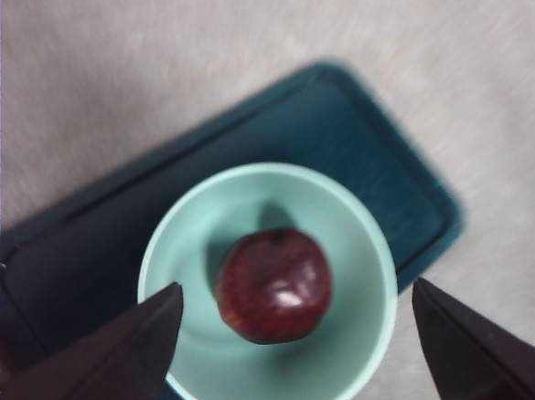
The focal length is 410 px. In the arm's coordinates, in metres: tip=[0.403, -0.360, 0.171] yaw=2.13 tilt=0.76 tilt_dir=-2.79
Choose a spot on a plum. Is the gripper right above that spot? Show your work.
Plum: at (272, 286)
Where the gripper would land: (266, 319)
Error right in the picture ≈ 0.002 m
Error up in the picture ≈ 0.015 m
Picture right, in the arm's axes = (cos(yaw), sin(yaw)) = (cos(2.13), sin(2.13)) = (-0.531, 0.848)
Picture up, in the arm's axes = (-sin(yaw), cos(yaw)) = (-0.848, -0.531)
Move = error right · picture right + error up · picture up = 0.002 · (-0.531, 0.848) + 0.015 · (-0.848, -0.531) = (-0.014, -0.006) m
Goal = tip + move = (0.403, -0.360) + (-0.014, -0.006) = (0.389, -0.366) m
Distance to move = √((-0.014)² + (-0.006)²) = 0.015 m
Lined up (within 0.02 m)? 0.015 < 0.02, so yes
